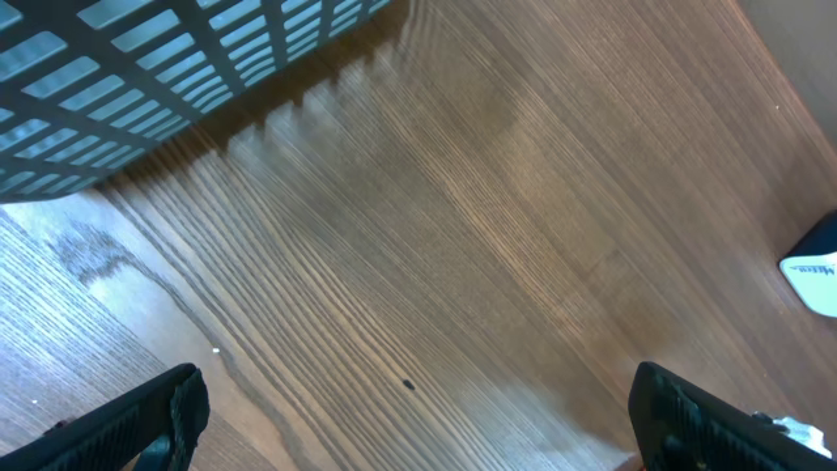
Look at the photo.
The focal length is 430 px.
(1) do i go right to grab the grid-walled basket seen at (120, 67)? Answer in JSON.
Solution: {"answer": false}
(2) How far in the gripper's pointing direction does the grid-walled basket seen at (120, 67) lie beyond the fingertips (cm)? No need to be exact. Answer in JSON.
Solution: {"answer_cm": 12}
